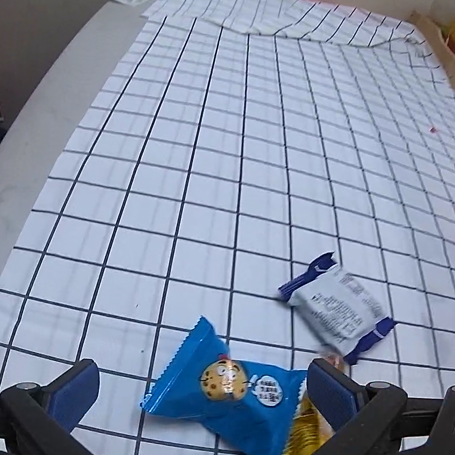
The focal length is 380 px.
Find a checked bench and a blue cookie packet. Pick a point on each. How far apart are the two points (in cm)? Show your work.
Checked bench: pixel (258, 166), depth ≈ 35.7 cm
Blue cookie packet: pixel (233, 405), depth ≈ 20.0 cm
Gap across the image ≈ 18.2 cm
Depth gap = 35.7 − 20.0 = 15.7 cm
Total distance = √(gap across the image² + depth gap²) = √(18.2² + 15.7²) = 24.0 cm
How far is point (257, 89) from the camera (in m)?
0.444
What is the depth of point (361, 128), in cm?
44.6
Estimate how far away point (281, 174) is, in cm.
35.7
